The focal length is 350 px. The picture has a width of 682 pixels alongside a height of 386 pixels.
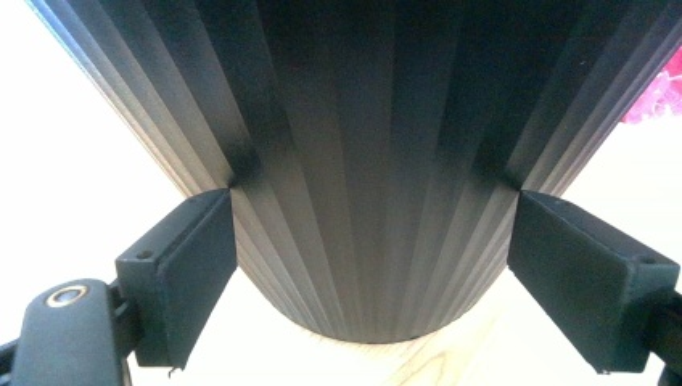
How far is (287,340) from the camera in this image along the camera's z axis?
21.4 cm

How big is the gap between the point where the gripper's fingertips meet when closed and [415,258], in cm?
2.1

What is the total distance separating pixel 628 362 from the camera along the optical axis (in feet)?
0.22

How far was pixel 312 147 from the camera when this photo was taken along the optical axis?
77mm

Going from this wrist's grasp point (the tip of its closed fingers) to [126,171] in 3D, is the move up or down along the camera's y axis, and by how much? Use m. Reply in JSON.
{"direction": "up", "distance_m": 0.028}

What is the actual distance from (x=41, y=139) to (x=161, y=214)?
0.20m

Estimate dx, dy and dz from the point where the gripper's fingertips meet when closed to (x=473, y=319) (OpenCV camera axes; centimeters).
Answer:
(7.1, 7.0, 9.8)

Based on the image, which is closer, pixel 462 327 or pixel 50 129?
pixel 462 327

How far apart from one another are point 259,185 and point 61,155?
366 mm

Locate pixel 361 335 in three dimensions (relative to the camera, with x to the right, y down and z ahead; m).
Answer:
(0.011, 0.077, 0.188)

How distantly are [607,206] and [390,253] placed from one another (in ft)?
0.75

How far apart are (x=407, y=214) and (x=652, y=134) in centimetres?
32.4

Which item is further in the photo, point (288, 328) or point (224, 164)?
point (288, 328)

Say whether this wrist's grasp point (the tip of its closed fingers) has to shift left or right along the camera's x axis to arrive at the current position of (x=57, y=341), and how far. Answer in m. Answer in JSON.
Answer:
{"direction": "left", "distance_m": 0.052}

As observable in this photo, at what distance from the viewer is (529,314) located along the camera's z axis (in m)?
0.21

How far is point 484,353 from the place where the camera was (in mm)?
199

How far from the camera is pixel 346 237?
0.10 metres

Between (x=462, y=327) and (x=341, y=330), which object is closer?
(x=341, y=330)

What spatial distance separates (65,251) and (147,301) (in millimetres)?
275

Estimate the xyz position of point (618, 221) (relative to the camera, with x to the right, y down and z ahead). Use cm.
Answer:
(19.6, 2.0, 24.4)

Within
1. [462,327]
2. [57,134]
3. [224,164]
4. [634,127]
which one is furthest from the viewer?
[57,134]

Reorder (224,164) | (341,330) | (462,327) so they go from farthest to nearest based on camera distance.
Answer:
(462,327), (341,330), (224,164)

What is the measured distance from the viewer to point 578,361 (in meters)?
0.19

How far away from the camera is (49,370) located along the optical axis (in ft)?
0.15

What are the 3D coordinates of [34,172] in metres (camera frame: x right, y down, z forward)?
(-0.295, -0.019, 0.334)

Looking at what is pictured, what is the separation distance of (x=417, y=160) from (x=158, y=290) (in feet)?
0.19

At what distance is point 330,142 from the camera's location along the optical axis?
2.98 inches
